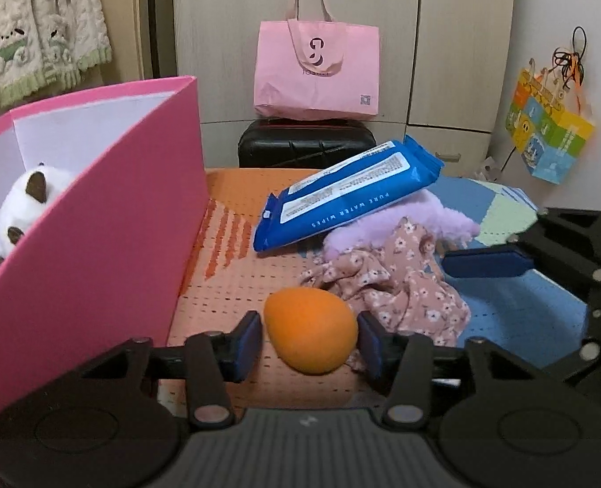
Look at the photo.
- How far back from the lens is the orange sponge egg near x=309, y=329 (centimeters)?
- ~13.9 cm
- Which one's further back, the cloth near x=391, y=287 or the blue wipes pack near x=347, y=194?
- The blue wipes pack
- In this picture, how far from the camera is the white plush toy near x=26, y=207 (centimeters)?
- ~15.7 cm
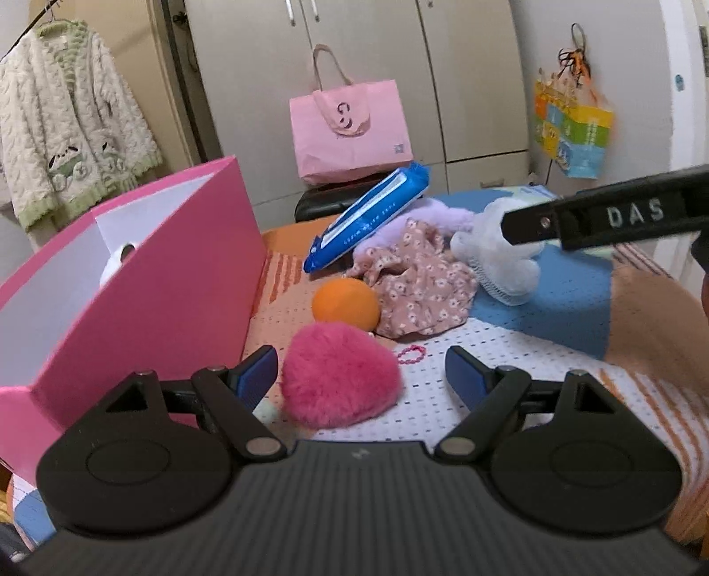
- How far back from the lens is the fluffy pink heart near x=339, y=377 (centimeters)?
- ~14.8 cm
- Which one's further back, the blue wipes pack near x=368, y=217 or the point at x=158, y=368?
- The blue wipes pack near x=368, y=217
- In this picture, how far from the camera is the floral cloth near x=417, y=284 (centimeters)?
- ~20.3 cm
